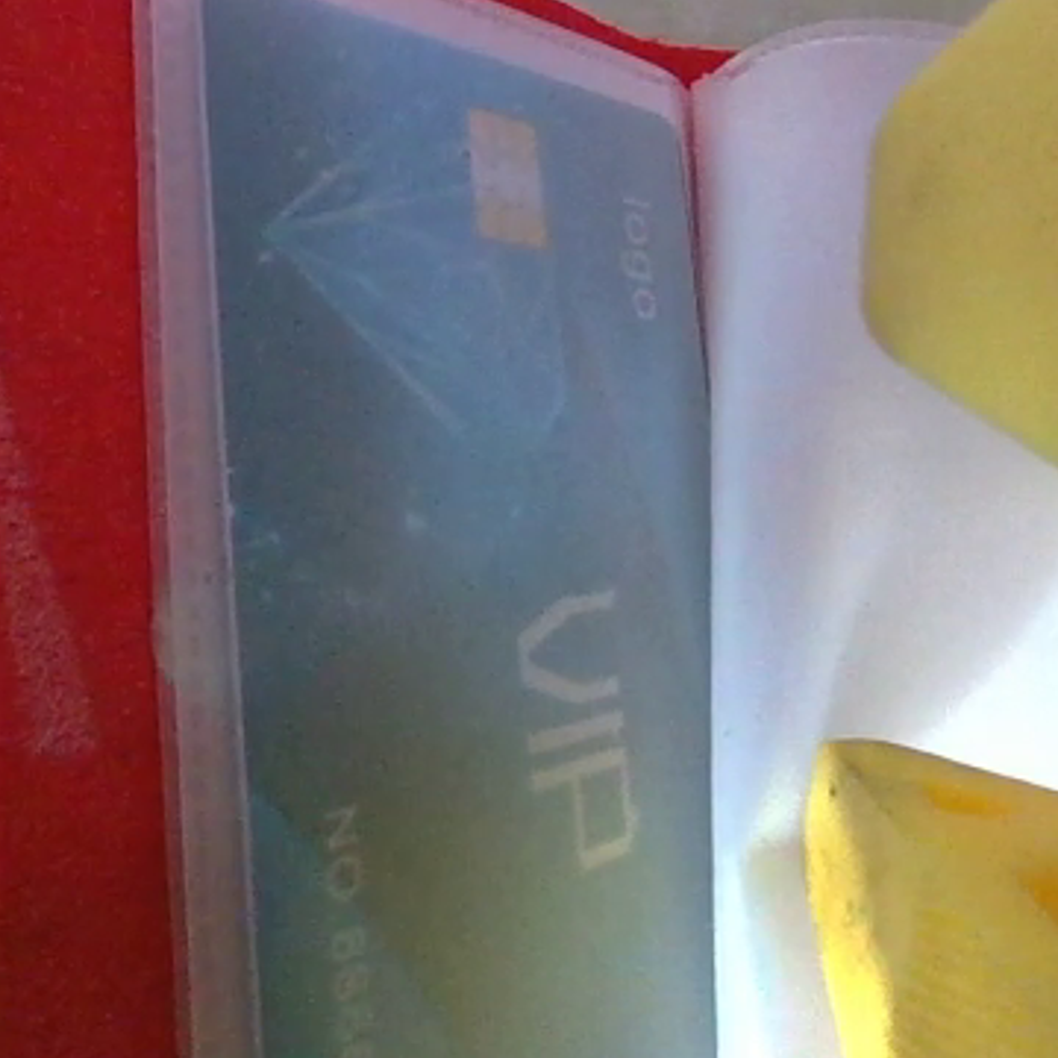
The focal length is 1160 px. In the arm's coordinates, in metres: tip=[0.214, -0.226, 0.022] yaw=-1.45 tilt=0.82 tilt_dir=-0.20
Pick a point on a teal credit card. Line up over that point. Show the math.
Teal credit card: pixel (442, 545)
Where the gripper would land: (483, 727)
Gap right in the image ≈ -0.008 m
Gap up in the image ≈ 0.013 m
Image right, in the arm's axes = (cos(yaw), sin(yaw)) = (cos(-1.45), sin(-1.45)) = (0.121, -0.993)
Image up, in the arm's axes = (-sin(yaw), cos(yaw)) = (0.993, 0.121)
Move = gap right × image right + gap up × image up = -0.008 × (0.121, -0.993) + 0.013 × (0.993, 0.121) = (0.012, 0.010) m
Goal = tip + move = (0.214, -0.226) + (0.012, 0.010) = (0.226, -0.216) m
Distance to move = √(0.012² + 0.010²) = 0.016 m
Already lined up (within 0.02 m)? 0.016 < 0.02, so yes
